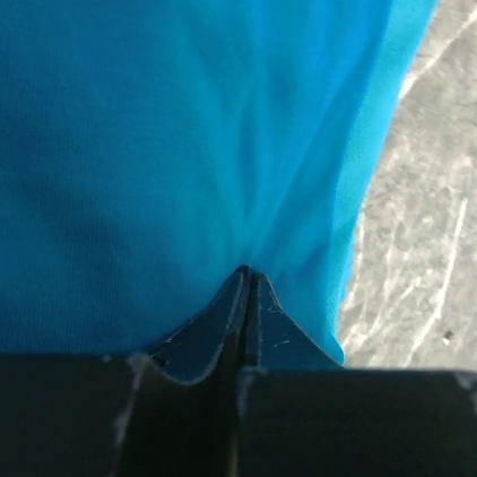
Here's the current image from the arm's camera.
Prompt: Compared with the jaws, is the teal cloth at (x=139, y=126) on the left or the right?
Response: Left for the teal cloth at (x=139, y=126).

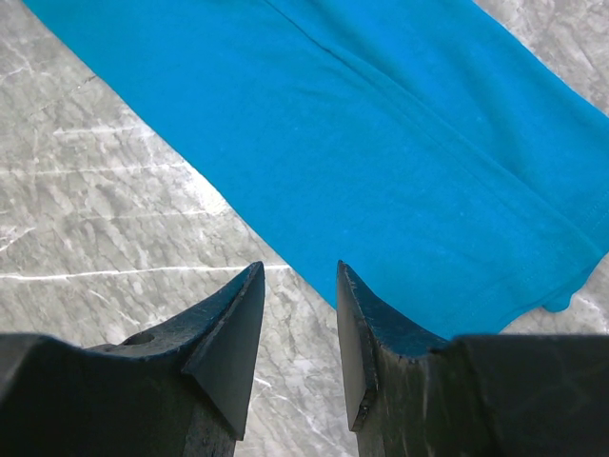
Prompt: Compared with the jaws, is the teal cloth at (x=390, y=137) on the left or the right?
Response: Right for the teal cloth at (x=390, y=137).

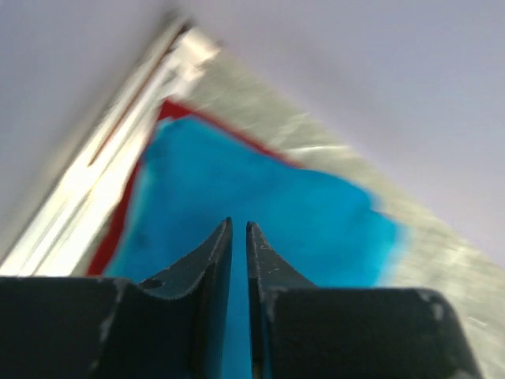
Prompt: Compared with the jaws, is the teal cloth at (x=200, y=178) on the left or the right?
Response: Left for the teal cloth at (x=200, y=178).

